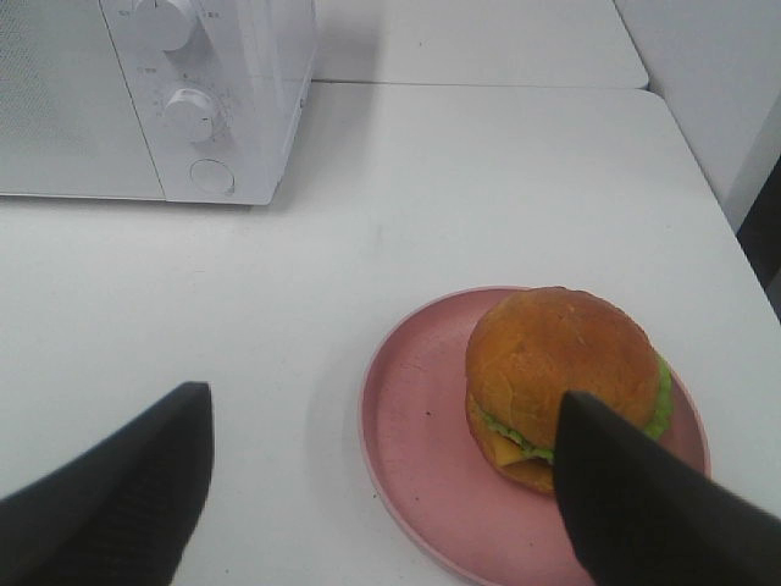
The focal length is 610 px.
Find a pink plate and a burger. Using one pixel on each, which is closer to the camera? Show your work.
Pink plate: pixel (415, 440), depth ~ 38.1 cm
Burger: pixel (561, 365), depth ~ 30.1 cm
Depths: 30.1 < 38.1
Closer: burger
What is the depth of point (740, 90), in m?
0.532
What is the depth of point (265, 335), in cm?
45.3
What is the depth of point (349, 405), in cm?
41.3
